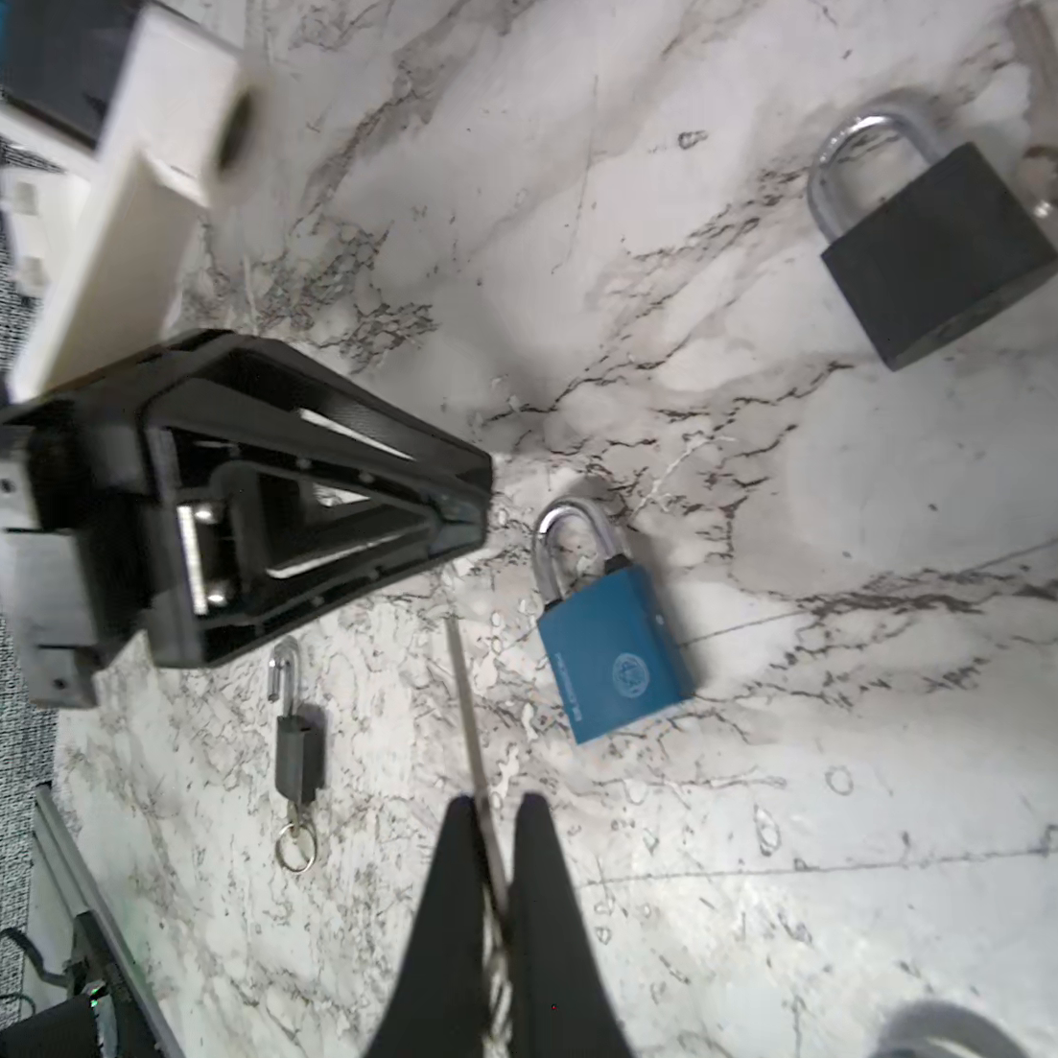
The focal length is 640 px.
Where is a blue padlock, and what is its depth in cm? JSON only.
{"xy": [622, 674], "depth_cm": 16.5}
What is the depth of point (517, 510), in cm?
21.3
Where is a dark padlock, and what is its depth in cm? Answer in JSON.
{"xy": [948, 255], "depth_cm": 12.2}
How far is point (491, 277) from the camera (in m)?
0.229
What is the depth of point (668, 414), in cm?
17.6
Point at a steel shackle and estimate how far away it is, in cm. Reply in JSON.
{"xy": [570, 506], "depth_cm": 18.7}
